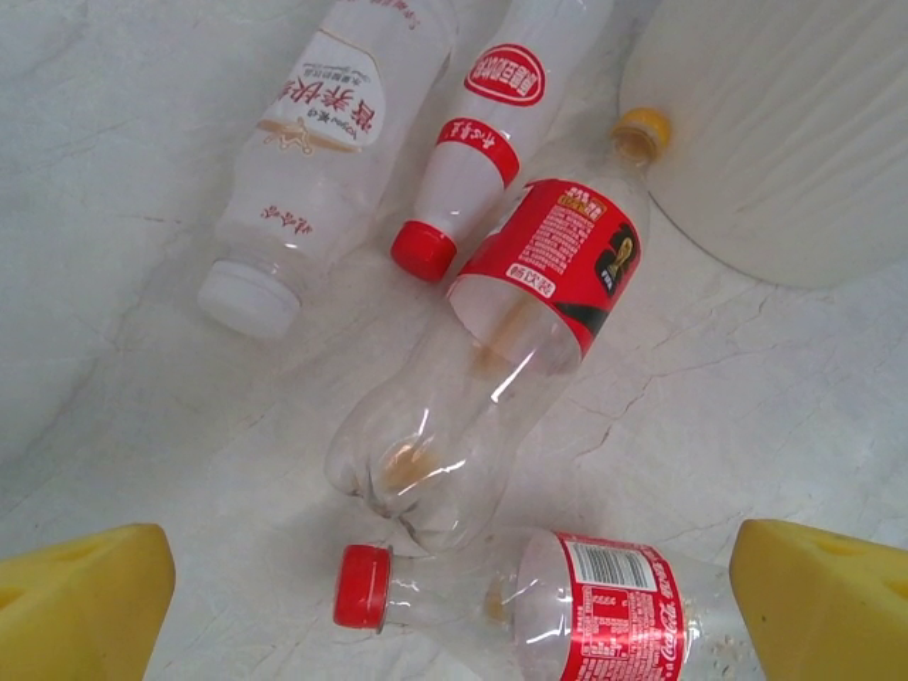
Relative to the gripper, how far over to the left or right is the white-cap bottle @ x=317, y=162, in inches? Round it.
Something like 2 in left.
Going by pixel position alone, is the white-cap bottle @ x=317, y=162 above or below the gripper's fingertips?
In the 2D image, the white-cap bottle @ x=317, y=162 is above the gripper's fingertips.
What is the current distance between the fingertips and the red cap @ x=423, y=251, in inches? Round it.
8 in from the fingertips.
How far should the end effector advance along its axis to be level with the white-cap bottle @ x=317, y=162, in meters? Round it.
About 0.17 m.
